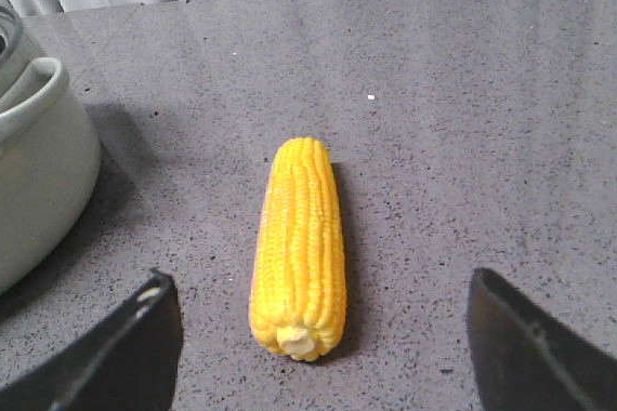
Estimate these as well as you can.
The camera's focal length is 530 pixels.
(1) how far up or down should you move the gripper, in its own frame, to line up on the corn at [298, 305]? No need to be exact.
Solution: Down by 9 cm.
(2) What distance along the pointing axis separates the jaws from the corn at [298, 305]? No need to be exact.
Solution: About 12 cm.
